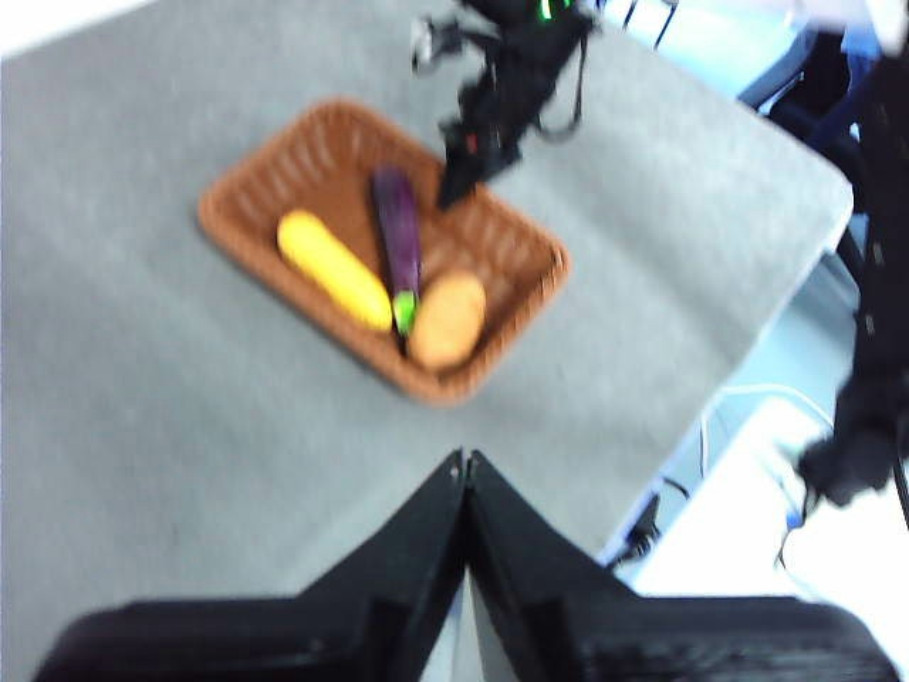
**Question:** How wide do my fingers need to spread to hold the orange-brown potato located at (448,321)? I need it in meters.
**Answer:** I'd say 0.062 m.

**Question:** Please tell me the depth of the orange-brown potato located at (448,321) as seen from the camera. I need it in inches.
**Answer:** The orange-brown potato located at (448,321) sits about 22.0 in away.

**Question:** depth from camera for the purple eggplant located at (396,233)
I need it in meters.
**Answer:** Maybe 0.621 m.

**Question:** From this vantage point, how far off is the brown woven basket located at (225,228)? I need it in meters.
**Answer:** It's about 0.562 m away.

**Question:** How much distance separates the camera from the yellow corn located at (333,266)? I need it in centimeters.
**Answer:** Depth: 57.7 cm.

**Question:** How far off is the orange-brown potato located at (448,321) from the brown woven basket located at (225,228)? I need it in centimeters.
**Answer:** Straight line: 21.0 cm.

